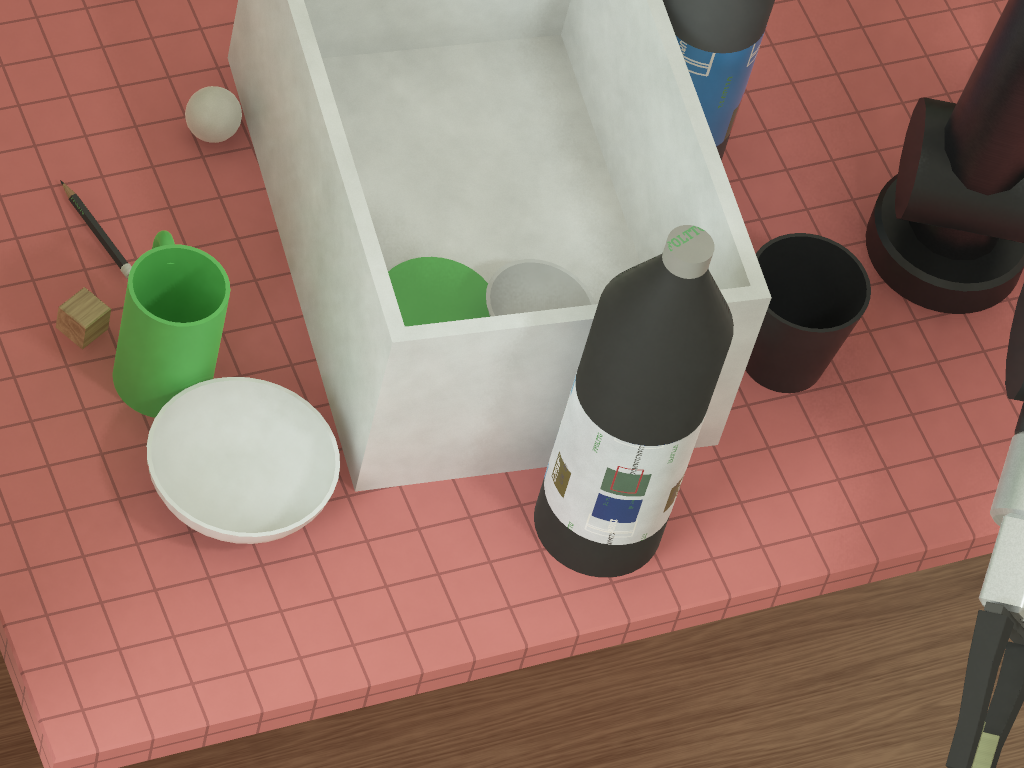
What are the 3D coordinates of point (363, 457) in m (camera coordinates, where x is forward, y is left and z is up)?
(2.905, 0.099, -0.049)

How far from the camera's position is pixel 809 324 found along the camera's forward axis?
3070 millimetres

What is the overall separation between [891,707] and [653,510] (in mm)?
934

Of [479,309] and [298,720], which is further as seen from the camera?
[479,309]

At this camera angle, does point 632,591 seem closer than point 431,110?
Yes

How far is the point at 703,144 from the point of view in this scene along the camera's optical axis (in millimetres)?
2944

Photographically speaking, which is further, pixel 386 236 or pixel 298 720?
pixel 386 236

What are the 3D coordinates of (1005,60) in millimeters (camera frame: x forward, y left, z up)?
(2891, -326, 214)

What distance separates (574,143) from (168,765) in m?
0.746

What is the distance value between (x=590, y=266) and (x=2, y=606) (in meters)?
0.510

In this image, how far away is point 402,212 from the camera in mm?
3080

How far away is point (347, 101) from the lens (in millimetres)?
3131

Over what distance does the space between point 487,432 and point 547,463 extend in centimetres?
7.0

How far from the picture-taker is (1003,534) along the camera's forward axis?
2704mm

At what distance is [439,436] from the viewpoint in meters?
2.909

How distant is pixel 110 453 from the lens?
2921 mm

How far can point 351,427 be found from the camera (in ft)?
9.600
